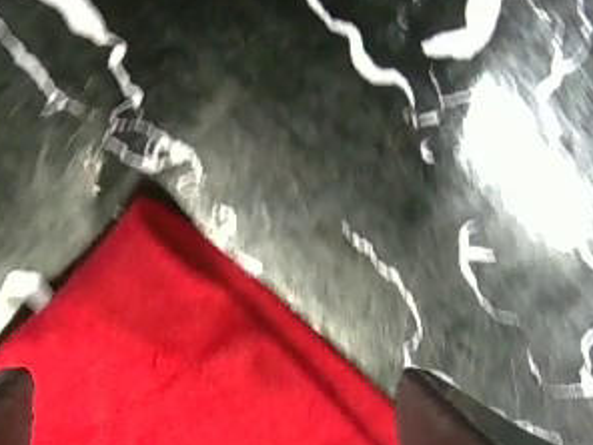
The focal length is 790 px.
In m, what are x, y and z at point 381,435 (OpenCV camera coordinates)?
(0.021, 0.053, 0.196)

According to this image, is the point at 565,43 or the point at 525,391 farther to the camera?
the point at 525,391

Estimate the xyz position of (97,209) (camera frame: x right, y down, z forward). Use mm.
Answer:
(-43, -3, 166)

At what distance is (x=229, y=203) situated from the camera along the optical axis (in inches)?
6.50

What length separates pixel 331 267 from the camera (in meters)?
0.172

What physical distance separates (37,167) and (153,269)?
3.4 centimetres

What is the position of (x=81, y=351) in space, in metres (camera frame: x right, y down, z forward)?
(-0.052, 0.031, 0.185)

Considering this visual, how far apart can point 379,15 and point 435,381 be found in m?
0.066

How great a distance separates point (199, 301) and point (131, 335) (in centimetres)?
2.0

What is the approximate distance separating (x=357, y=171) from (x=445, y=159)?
17mm

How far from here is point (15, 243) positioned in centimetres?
17.1

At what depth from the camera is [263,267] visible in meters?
0.173

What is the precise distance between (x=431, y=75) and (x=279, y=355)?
0.240ft

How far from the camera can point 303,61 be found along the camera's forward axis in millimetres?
151

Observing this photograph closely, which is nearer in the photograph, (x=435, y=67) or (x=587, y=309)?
(x=435, y=67)

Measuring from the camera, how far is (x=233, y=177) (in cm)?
16.2

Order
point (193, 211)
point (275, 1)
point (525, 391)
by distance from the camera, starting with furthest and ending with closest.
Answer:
point (525, 391) → point (193, 211) → point (275, 1)

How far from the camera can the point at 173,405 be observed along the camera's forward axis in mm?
192

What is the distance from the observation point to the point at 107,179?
6.41 inches

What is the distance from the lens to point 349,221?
167 mm

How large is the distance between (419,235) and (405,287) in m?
0.013

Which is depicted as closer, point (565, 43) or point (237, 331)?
point (565, 43)

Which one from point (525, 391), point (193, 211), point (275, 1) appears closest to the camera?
point (275, 1)
